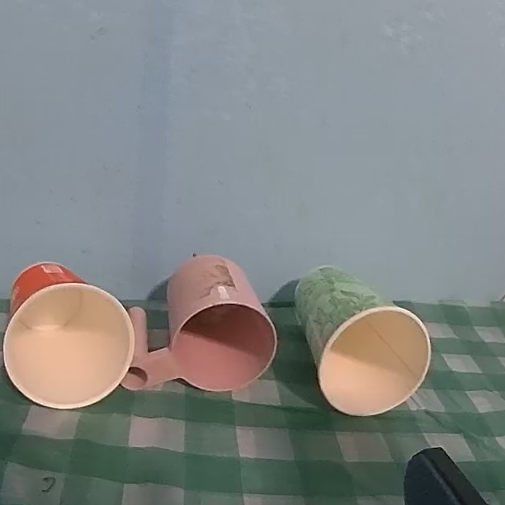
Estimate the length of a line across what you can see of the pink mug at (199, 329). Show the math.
True size: about 10.4 cm
Edges: (199, 388), (200, 256)
Size in pixels = sqrt((200 - 199)^2 + (388 - 256)^2) = 132 px
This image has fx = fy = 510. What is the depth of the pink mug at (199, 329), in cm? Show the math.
Distance from the camera = focal length * true size / size in pixels = 510 * 10.4 / 132 = 40.2 cm
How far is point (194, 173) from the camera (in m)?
0.429
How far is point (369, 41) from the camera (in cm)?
38.4
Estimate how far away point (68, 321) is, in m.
0.356
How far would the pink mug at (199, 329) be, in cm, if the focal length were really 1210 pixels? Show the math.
Distance from the camera = focal length * true size / size in pixels = 1210 * 10.4 / 132 = 95.3 cm
